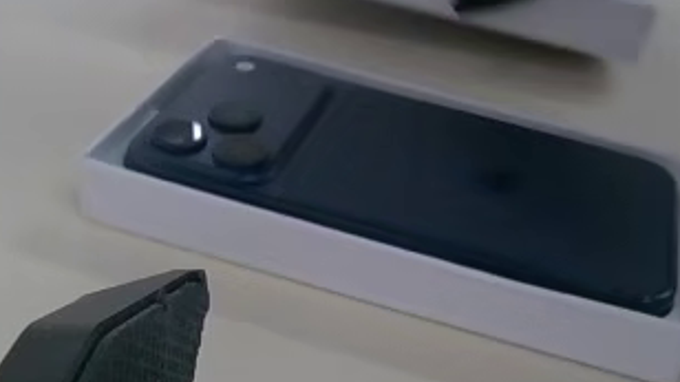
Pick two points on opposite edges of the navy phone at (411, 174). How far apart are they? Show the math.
Real size ≈ 15.4 cm
Edge pixels: (162, 107), (675, 245)
Size in pixels = √((675 − 162)² + (245 − 107)²) = 531 px
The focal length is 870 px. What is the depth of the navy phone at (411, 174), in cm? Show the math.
Depth = focal length × real size / size in pixels = 870 × 15.4 / 531 = 25.2 cm
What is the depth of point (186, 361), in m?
0.10
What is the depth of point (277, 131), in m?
0.26
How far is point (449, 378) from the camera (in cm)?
21.9
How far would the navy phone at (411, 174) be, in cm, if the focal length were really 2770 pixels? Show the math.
Depth = focal length × real size / size in pixels = 2770 × 15.4 / 531 = 80.3 cm
